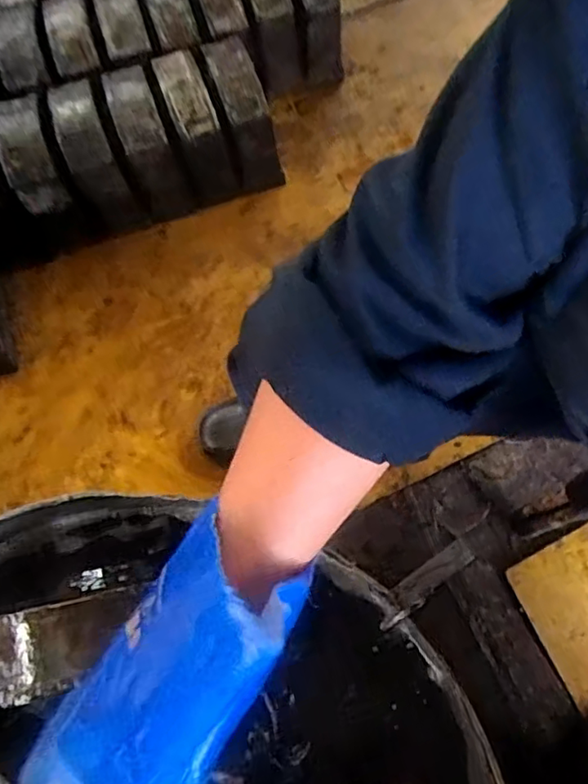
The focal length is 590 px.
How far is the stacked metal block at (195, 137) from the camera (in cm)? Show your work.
Edge pixels: (170, 53), (223, 201)
Physical size ≈ 23.7 cm
Apparent size = √((223 − 170)² + (201 − 53)²) = 157 px
Depth = focal length × physical size / apparent size = 590 × 23.7 / 157 = 89.1 cm
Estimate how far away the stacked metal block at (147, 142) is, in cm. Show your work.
Edge pixels: (118, 70), (175, 218)
Physical size ≈ 24.1 cm
Apparent size = √((175 − 118)² + (218 − 70)²) = 159 px
Depth = focal length × physical size / apparent size = 590 × 24.1 / 159 = 89.4 cm
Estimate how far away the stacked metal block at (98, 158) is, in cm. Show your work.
Edge pixels: (61, 86), (123, 230)
Physical size ≈ 23.4 cm
Apparent size = √((123 − 61)² + (230 − 86)²) = 157 px
Depth = focal length × physical size / apparent size = 590 × 23.4 / 157 = 87.9 cm
